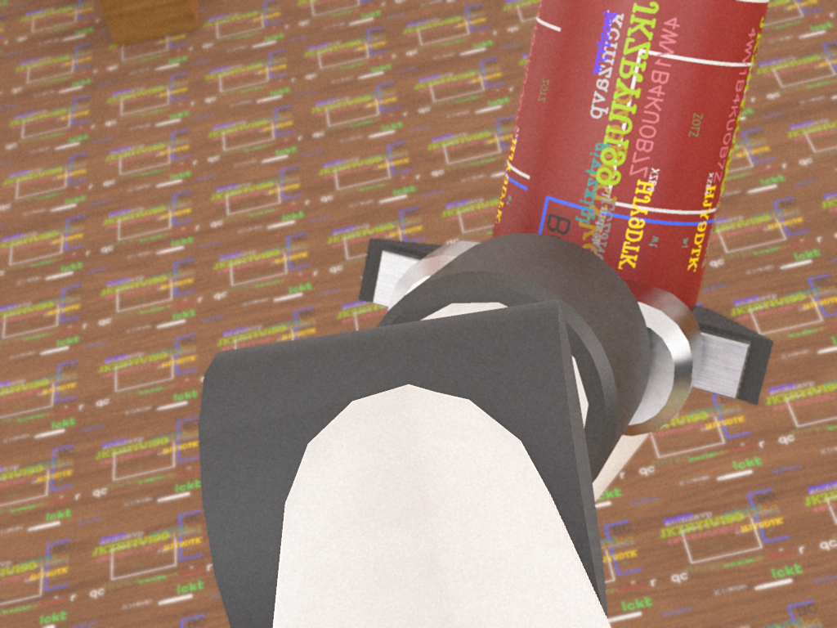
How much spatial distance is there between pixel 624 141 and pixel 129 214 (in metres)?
2.31

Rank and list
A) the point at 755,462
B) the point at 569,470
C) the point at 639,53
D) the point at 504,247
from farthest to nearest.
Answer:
the point at 755,462 > the point at 639,53 > the point at 504,247 > the point at 569,470

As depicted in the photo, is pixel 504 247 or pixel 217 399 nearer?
pixel 217 399

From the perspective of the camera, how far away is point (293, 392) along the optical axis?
15.54 inches

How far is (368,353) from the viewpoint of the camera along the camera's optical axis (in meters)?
0.40

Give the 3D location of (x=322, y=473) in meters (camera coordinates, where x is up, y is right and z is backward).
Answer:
(-0.031, -0.019, -0.350)

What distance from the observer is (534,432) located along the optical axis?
1.243 feet

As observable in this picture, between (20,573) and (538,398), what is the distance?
2.00 metres

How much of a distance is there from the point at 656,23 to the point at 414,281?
0.379 feet

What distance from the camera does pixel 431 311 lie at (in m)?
0.48

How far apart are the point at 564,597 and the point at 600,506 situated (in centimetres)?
193.3

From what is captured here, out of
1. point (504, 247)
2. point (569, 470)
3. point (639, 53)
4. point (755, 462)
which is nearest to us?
point (569, 470)

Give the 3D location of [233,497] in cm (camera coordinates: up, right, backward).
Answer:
(-4.0, -4.0, -38.5)

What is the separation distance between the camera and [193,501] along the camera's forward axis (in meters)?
2.32

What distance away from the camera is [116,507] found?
2.34 metres

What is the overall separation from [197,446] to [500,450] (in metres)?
2.08

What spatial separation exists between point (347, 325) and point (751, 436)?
0.62 meters

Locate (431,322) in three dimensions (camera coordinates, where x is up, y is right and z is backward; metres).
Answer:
(-0.002, 0.003, -0.412)

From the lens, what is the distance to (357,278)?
8.521 feet

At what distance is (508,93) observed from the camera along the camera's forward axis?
9.431ft

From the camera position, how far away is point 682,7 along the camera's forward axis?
1.859 feet

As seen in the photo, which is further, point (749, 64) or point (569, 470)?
point (749, 64)
